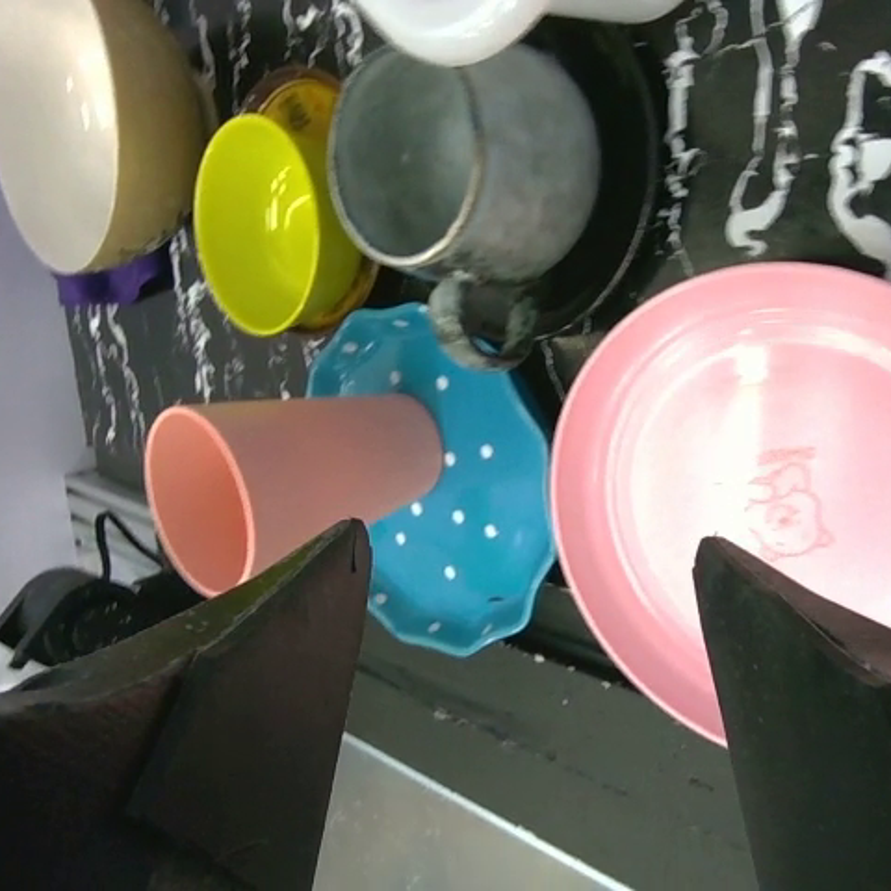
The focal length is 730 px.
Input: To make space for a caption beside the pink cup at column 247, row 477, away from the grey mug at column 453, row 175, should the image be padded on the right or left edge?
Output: left
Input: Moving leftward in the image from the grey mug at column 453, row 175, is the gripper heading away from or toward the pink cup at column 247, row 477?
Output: toward
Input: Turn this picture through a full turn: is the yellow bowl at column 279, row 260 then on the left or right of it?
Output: left
